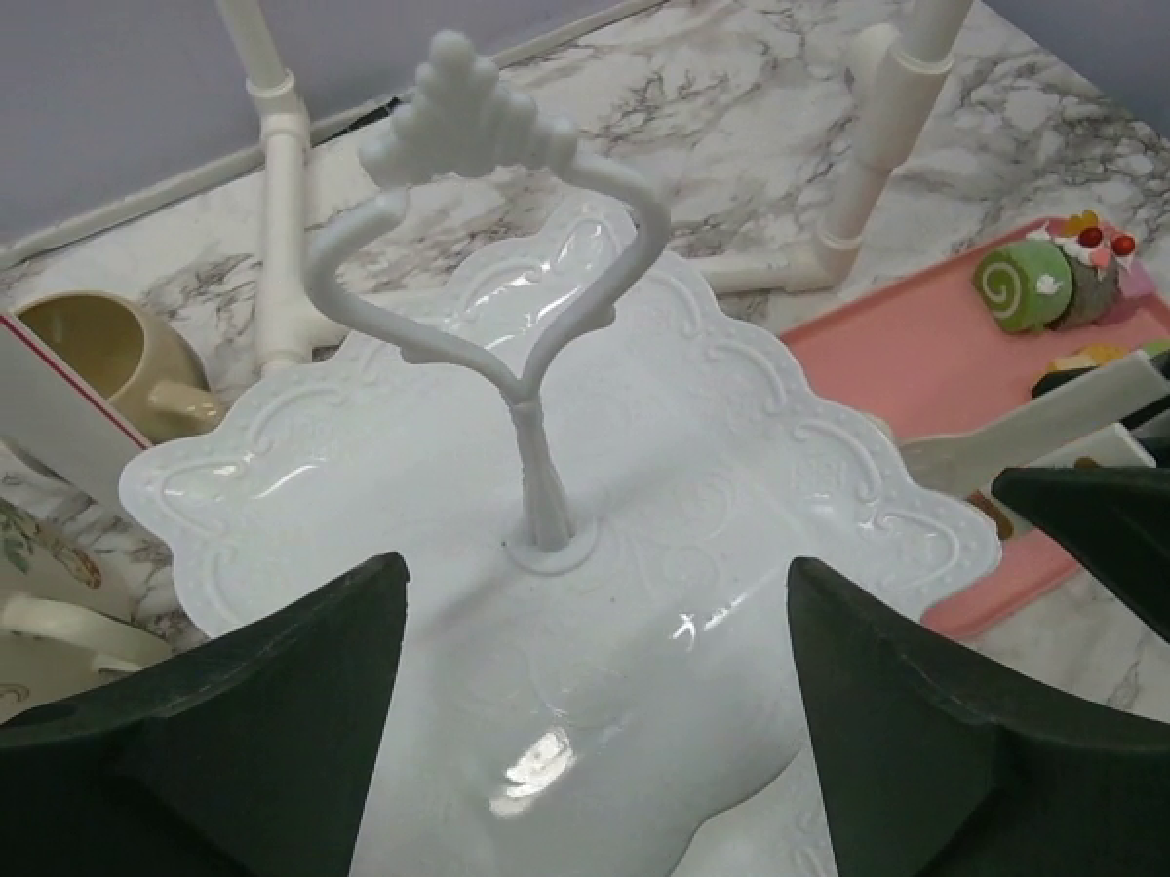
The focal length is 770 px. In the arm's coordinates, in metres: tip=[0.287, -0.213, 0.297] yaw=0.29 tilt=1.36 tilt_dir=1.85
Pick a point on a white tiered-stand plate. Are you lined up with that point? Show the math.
White tiered-stand plate: at (582, 712)
Going straight down, the gripper lands at: (594, 614)
Error right in the image ≈ -0.002 m
Error up in the image ≈ -0.021 m
Image right, in the arm's axes = (cos(yaw), sin(yaw)) = (cos(0.29), sin(0.29)) = (0.958, 0.286)
Image up, in the arm's axes = (-sin(yaw), cos(yaw)) = (-0.286, 0.958)
Move = error right × image right + error up × image up = -0.002 × (0.958, 0.286) + (-0.021) × (-0.286, 0.958) = (0.004, -0.021) m
Goal = tip + move = (0.287, -0.213) + (0.004, -0.021) = (0.291, -0.234) m
Distance to move = √(0.004² + (-0.021)²) = 0.021 m
Lined up (within 0.02 m)? 0.021 ≥ 0.02, so no
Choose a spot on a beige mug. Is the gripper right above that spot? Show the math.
Beige mug: at (162, 390)
Going straight down, the gripper lands at: (594, 614)
Error right in the image ≈ -0.226 m
Error up in the image ≈ 0.171 m
Image right, in the arm's axes = (cos(yaw), sin(yaw)) = (cos(0.29), sin(0.29)) = (0.958, 0.286)
Image up, in the arm's axes = (-sin(yaw), cos(yaw)) = (-0.286, 0.958)
Move = error right × image right + error up × image up = -0.226 × (0.958, 0.286) + 0.171 × (-0.286, 0.958) = (-0.265, 0.099) m
Goal = tip + move = (0.287, -0.213) + (-0.265, 0.099) = (0.022, -0.114) m
Distance to move = √((-0.265)² + 0.099²) = 0.283 m
Lined up (within 0.02 m)? 0.283 ≥ 0.02, so no
